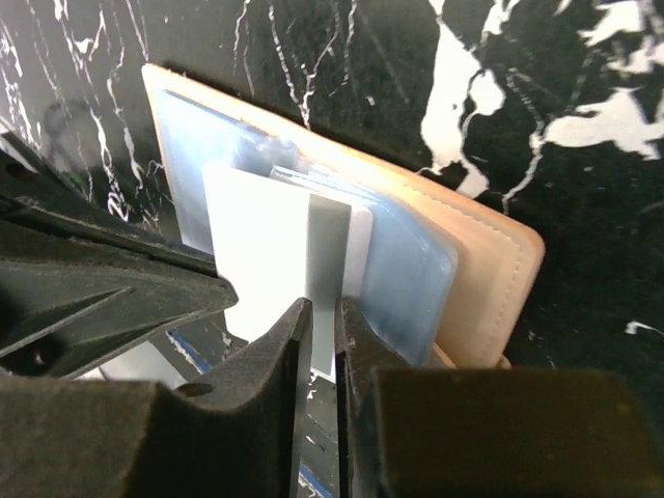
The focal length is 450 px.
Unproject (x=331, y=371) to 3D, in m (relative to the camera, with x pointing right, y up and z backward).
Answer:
(0.000, -0.049, -0.177)

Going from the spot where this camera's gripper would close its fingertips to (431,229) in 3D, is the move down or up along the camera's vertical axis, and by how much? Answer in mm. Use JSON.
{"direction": "up", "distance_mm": 24}

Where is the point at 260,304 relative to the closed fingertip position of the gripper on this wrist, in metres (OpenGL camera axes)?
(-0.024, -0.002, -0.023)

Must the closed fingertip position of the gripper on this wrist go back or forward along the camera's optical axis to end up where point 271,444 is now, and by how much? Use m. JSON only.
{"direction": "back", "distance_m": 0.067}

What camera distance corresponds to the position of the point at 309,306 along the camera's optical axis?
13.9 centimetres

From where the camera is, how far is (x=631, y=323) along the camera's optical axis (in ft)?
0.30

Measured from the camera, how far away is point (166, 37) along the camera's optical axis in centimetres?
16.3

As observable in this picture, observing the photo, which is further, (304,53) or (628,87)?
(304,53)

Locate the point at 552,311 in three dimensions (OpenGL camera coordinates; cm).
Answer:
(5.2, -1.5, -10.4)

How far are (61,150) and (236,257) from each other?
22.9 centimetres

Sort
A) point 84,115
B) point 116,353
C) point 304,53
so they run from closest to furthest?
1. point 304,53
2. point 116,353
3. point 84,115

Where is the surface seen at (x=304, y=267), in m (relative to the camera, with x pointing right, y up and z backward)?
(-0.009, -0.006, -0.146)

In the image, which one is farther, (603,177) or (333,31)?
(333,31)

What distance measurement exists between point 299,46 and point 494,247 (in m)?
0.07

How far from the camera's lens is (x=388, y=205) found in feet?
0.39

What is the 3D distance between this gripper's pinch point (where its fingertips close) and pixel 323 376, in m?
0.05

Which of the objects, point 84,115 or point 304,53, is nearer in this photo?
point 304,53

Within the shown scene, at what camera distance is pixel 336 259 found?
137mm

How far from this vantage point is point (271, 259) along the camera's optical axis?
0.15m

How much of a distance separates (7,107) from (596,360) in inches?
17.06

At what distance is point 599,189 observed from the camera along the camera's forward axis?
8.5 centimetres

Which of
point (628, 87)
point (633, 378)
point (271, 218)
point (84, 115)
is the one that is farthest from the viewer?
point (84, 115)

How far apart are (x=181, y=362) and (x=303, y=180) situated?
0.880 ft

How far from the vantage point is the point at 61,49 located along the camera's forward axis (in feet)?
0.77

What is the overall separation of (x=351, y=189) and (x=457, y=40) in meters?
0.05

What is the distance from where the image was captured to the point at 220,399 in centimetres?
6.6

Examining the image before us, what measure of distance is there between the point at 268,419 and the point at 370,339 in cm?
3.2
